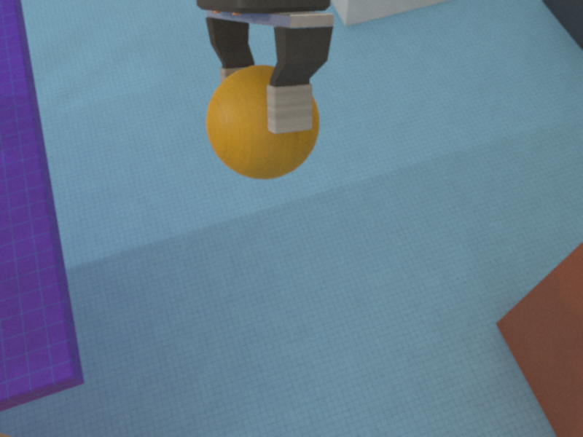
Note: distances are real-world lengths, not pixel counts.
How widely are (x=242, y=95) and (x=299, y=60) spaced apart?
50mm

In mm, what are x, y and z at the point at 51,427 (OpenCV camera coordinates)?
(-467, 406, 1072)

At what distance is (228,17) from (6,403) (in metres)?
0.409

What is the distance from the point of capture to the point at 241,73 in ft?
1.044

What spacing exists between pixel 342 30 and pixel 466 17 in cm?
36.6

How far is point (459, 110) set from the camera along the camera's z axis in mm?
1447

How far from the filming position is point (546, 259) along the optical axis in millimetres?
1243

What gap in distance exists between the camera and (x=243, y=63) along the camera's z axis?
358 mm

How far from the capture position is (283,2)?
0.275 metres

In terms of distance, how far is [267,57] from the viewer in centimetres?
153.6

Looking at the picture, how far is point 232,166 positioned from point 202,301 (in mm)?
905

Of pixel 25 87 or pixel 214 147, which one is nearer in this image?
pixel 214 147

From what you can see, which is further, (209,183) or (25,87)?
(209,183)

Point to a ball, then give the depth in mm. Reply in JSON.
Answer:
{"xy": [249, 128], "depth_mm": 306}

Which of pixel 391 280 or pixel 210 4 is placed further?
pixel 391 280

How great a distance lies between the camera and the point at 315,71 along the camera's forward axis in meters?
0.287

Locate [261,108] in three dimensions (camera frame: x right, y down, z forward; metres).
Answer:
(-0.017, -0.061, 0.305)

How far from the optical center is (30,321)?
535mm
